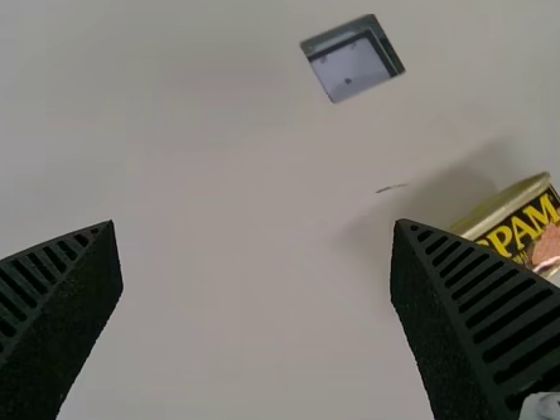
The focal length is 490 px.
**Question:** Give the depth of pixel x=198, y=284 relative to the camera. In m, please. Tell me briefly.
**Answer:** Maybe 0.308 meters.

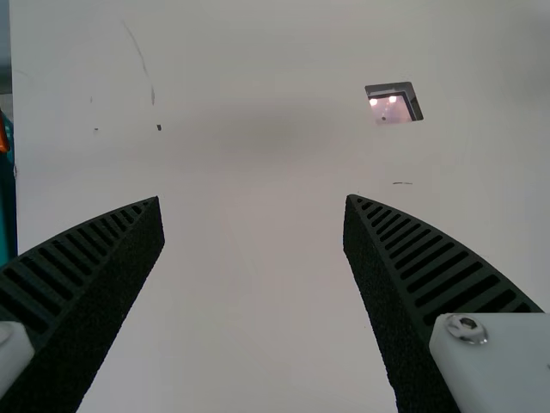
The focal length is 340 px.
**Question:** Give the depth of pixel x=499, y=348 relative to the camera. In m, please. Tell me briefly.
**Answer:** Maybe 0.061 meters.

